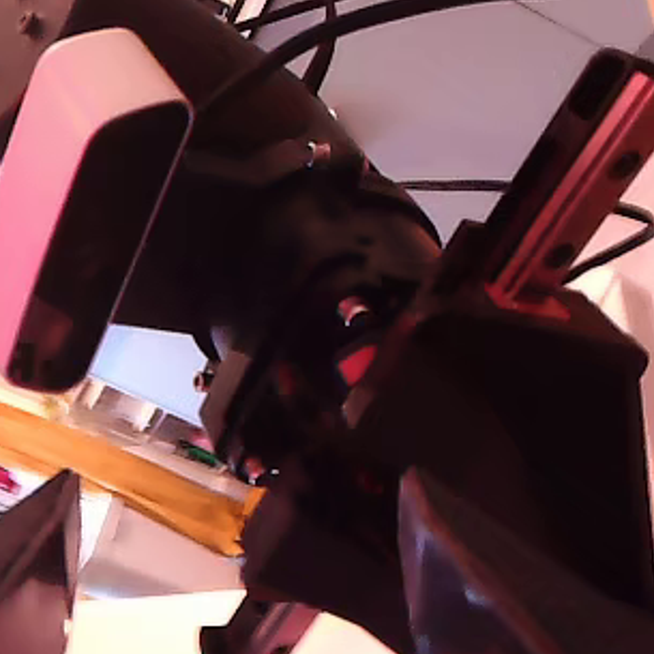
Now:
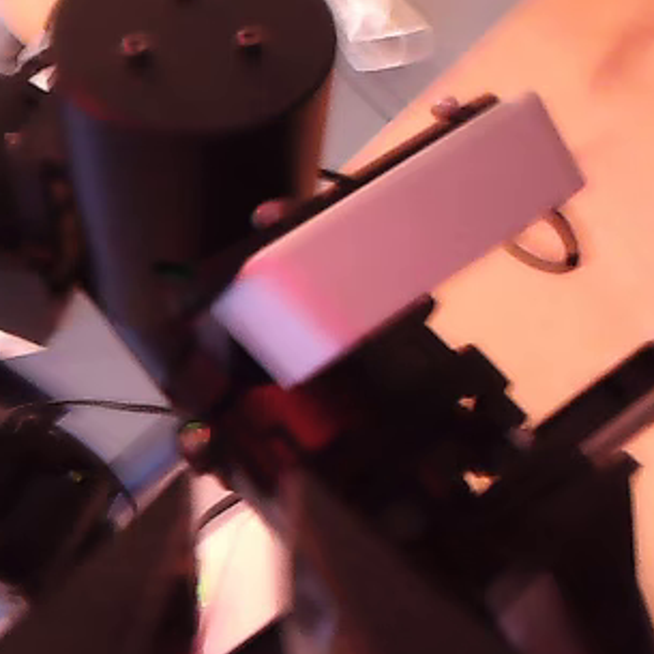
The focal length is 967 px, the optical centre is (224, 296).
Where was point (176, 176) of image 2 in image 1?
moved
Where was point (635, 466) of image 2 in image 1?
moved
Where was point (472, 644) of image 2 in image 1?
on the gripper
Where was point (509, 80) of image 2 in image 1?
out of view
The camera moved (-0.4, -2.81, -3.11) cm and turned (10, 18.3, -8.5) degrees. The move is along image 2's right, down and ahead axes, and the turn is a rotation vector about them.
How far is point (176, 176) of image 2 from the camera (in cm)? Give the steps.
In image 1: it moved, so can't triangulate
Depth by eye ≈ 19.4 cm
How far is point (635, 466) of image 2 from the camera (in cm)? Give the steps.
In image 1: it moved, so can't triangulate
Depth by eye ≈ 22.0 cm
